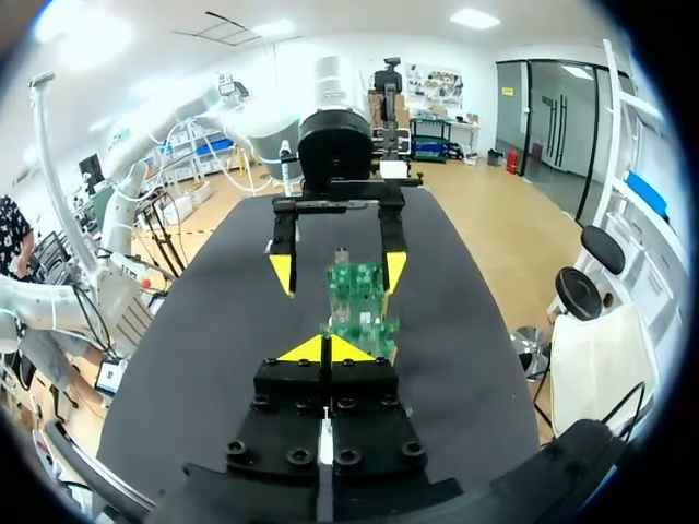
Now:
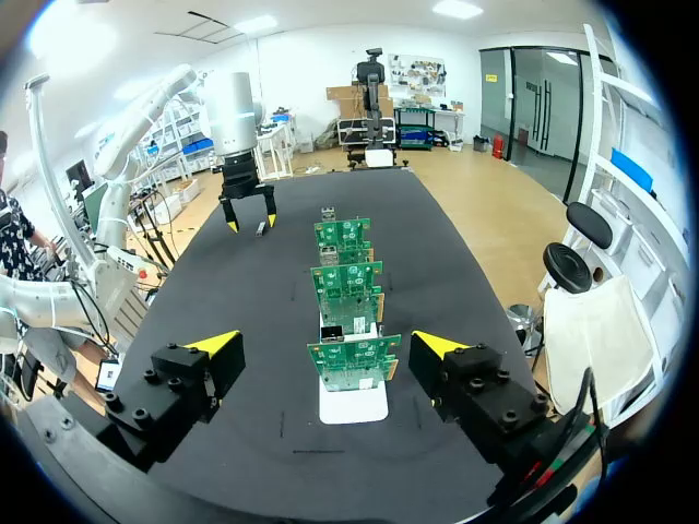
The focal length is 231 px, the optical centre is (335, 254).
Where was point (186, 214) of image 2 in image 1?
[196, 216]
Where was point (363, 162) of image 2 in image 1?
[377, 172]
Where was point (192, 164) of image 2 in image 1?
[205, 165]
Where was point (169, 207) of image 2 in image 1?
[179, 209]
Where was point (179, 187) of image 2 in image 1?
[191, 188]
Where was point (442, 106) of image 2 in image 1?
[458, 118]
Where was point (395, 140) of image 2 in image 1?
[410, 151]
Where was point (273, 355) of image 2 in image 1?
hidden
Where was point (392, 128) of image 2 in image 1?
[407, 139]
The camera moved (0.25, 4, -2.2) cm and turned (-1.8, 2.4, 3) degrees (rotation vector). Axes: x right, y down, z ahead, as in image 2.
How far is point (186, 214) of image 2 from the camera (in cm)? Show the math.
Same point in image 1: (196, 216)
Lens distortion: too large to triangulate
Depth by eye: about 257.3 cm
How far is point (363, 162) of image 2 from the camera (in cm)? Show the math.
Same point in image 1: (377, 172)
Lens distortion: too large to triangulate
Depth by eye: about 272.2 cm
